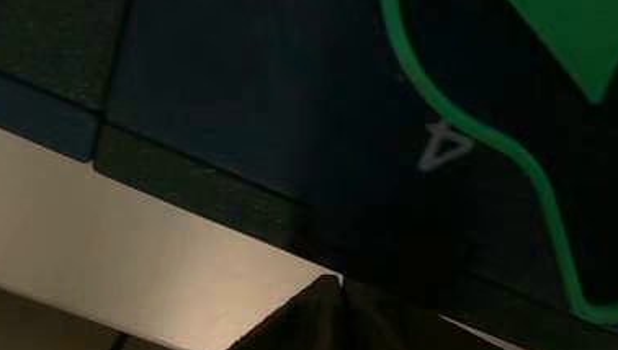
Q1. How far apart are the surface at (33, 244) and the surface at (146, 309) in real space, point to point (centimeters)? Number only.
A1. 4.6

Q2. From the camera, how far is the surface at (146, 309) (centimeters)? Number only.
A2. 25.0

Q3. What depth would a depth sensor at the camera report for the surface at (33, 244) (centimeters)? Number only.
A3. 24.4

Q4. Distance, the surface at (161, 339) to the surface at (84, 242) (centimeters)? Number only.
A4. 4.6

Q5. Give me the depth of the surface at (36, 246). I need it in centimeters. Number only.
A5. 24.5

